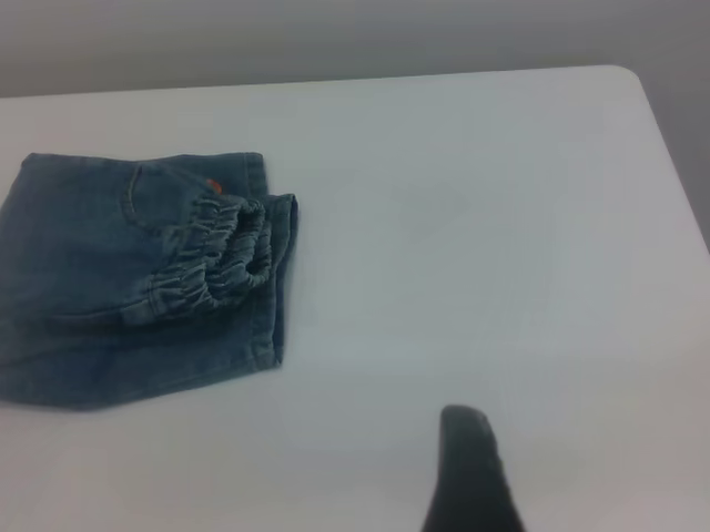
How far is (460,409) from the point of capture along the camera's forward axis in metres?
0.48

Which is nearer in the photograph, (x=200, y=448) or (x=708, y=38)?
(x=200, y=448)

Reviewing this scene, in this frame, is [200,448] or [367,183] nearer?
[200,448]

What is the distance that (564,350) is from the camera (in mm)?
505

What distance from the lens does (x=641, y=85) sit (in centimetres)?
70.8

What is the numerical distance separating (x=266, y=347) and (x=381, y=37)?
1.421ft

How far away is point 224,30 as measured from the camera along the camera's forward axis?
78.2 cm

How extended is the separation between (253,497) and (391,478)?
9.0 centimetres

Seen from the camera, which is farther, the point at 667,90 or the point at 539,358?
the point at 667,90

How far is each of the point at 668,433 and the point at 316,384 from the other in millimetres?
243

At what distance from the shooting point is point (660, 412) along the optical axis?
18.49 inches

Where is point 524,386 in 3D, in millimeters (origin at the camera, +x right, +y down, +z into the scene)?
(126, 83, 488)

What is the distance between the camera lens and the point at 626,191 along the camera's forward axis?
607mm

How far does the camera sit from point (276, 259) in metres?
0.57

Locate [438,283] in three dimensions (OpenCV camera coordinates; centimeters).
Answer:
(7.4, 0.9, 55.2)

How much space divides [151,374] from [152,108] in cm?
36.8

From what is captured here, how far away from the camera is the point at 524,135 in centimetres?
66.6
